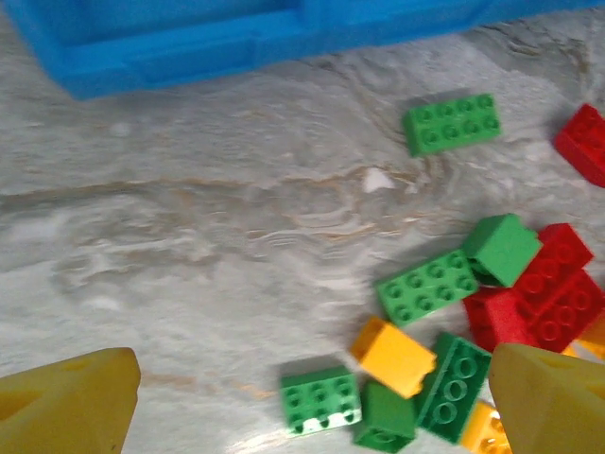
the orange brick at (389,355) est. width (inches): 1.3
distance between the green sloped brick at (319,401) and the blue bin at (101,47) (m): 0.240
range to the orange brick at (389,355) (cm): 22.8
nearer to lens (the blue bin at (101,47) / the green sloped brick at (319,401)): blue bin
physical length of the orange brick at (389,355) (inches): 1.8
